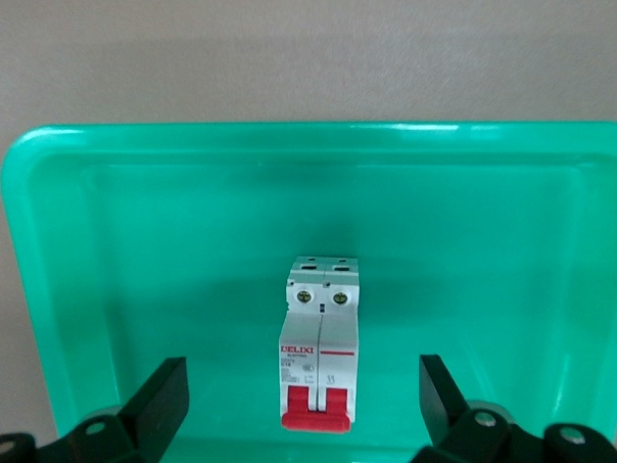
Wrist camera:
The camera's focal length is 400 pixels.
(1) Check the distance from my fingertips to the breaker at (322, 339). Answer in inches. Leave out the unit.
Solution: 0.6
